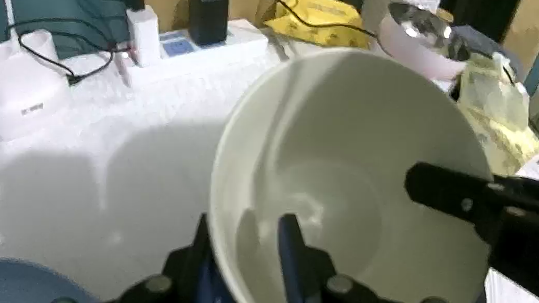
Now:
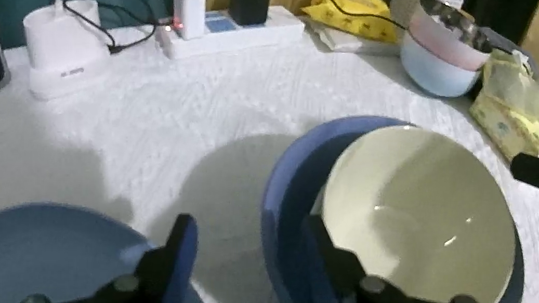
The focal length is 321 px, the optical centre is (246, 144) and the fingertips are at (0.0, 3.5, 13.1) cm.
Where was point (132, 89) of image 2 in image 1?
[90, 124]
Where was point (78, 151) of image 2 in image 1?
[42, 191]
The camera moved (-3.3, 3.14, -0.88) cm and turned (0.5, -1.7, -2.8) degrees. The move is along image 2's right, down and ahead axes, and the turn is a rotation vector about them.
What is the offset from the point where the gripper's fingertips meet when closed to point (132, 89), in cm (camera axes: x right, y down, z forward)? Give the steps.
In image 1: (90, 124)
Lens distortion: significant, but it mostly cancels in the depth
With the camera's turn undone = (90, 124) rotated by (-0.5, 1.7, 2.8) degrees = (103, 120)
Disparity in y = 120 - 89 = 31 px
Pixels from centre = 120 - 144 = -24 px
Depth = (focal length * move down - pixels from centre * move ahead) / disparity = (321 * 3.14 - (-24) * (-0.88)) / 31 = (1007.94 - 21.12) / 31 = 986.82 / 31 = 31.8 cm
Right of the camera ~ -12.0 cm
Down from the camera ~ -5.8 cm
Offset = (right, down, depth) - fingertips = (-12.0, -5.8, 31.8) - (0.0, 3.5, 13.1) = (-12.0, -9.3, 18.7) cm
Would the fingertips close on that exact spot? no
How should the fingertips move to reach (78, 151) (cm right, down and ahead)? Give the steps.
In image 1: (42, 191)
Lens distortion: too large to triangulate
Depth by eye ~ 25.5 cm
Right of the camera ~ -14.8 cm
Down from the camera ~ 0.6 cm
Offset = (right, down, depth) - fingertips = (-14.8, 0.6, 25.5) - (0.0, 3.5, 13.1) = (-14.8, -2.9, 12.4) cm
Would the fingertips close on that exact spot? no
